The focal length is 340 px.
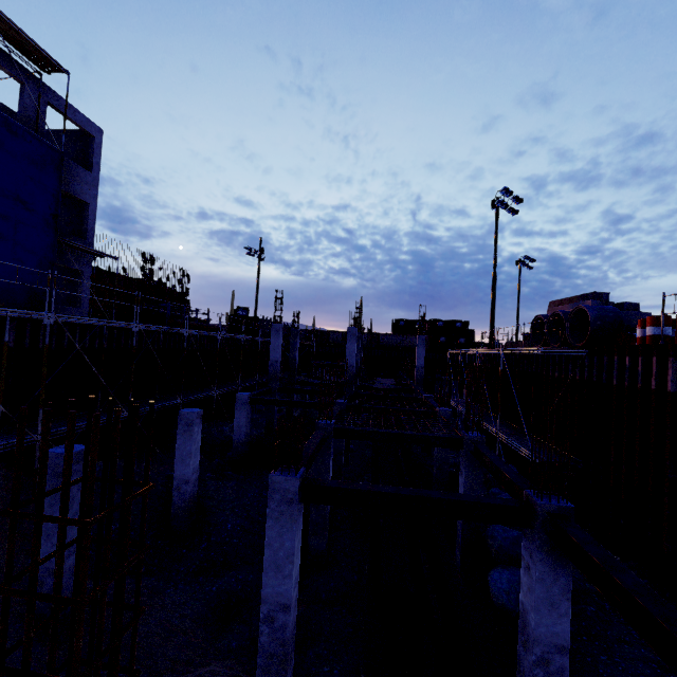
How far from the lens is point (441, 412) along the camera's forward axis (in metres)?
16.0

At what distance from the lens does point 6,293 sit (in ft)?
46.4

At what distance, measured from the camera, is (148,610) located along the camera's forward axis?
8.71m

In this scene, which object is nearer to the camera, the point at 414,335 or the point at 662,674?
the point at 662,674

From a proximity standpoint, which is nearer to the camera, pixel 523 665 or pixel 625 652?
pixel 523 665

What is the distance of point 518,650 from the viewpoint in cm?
654

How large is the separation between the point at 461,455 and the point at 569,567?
17.9 feet

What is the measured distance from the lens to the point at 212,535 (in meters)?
12.0

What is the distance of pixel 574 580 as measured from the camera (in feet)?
29.9

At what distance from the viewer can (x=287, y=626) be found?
21.4 ft

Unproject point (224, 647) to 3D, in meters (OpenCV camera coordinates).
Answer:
(-2.76, 7.51, 8.21)

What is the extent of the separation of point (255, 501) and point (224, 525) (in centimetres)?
171

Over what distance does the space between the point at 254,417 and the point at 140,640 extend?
20.9 meters

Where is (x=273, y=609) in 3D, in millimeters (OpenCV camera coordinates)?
(-1260, 5254, 6555)

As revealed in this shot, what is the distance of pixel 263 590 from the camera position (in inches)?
259

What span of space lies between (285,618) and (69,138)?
27.4 meters

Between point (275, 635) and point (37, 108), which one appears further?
point (37, 108)

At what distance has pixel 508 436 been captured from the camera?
15445mm

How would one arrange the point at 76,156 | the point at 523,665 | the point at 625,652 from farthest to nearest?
1. the point at 76,156
2. the point at 625,652
3. the point at 523,665

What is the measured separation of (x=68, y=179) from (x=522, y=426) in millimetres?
27581

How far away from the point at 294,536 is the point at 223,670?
145 inches

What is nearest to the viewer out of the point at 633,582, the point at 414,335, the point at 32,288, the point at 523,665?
the point at 633,582

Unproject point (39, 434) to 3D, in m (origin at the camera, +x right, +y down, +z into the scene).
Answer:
(-9.62, 3.08, 10.90)
